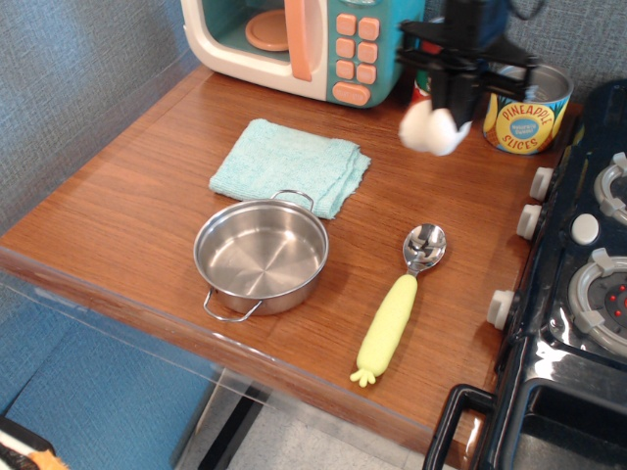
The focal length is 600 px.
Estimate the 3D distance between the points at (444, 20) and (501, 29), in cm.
4.6
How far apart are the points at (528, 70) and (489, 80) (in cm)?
2.9
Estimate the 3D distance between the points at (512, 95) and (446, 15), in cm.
7.0
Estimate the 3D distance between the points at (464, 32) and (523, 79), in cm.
5.0
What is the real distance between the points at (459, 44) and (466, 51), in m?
0.006
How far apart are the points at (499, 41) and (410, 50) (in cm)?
6.3
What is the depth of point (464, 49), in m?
0.395
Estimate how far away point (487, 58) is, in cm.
39.0
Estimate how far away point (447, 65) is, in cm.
41.9
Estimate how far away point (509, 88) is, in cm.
39.9
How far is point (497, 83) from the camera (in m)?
0.402
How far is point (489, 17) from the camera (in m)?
0.382
